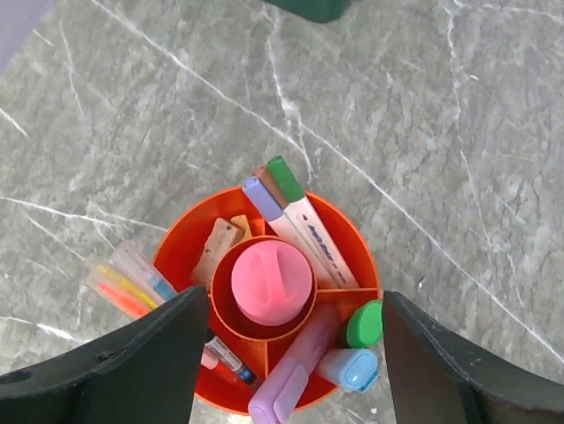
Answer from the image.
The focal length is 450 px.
Estimate the pink cap seen at <271, 286>'s real width, not how big it looks in the image.
4.2 cm

What depth does the camera see the pink cap seen at <271, 286> at?
22.1 cm

If I'm looking through this camera, how far away is the lilac stick seen at <292, 372>?
27.1 cm

